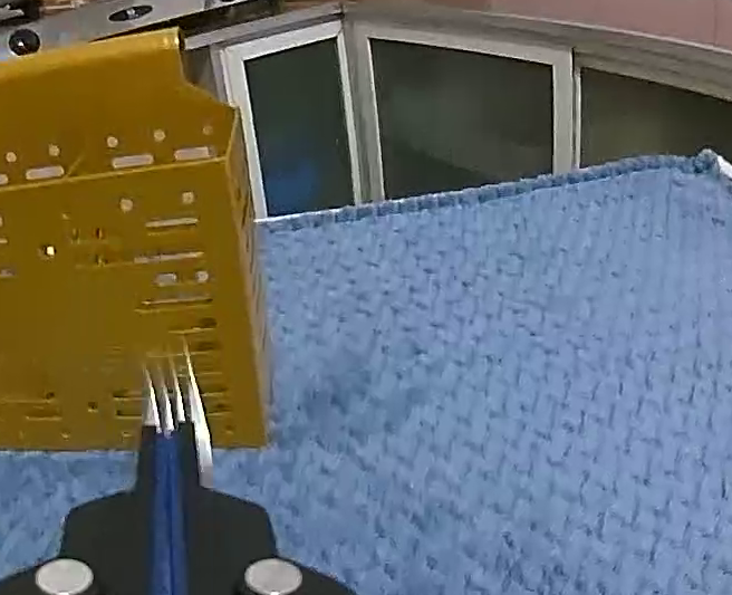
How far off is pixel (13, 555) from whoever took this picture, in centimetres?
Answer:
Around 23.1 cm
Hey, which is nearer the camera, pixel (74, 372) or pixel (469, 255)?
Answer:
Pixel (74, 372)
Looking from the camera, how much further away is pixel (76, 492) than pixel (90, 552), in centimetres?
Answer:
Around 18.1 cm
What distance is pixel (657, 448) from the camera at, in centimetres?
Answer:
Around 27.9 cm
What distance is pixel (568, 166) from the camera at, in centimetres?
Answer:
Around 111.3 cm
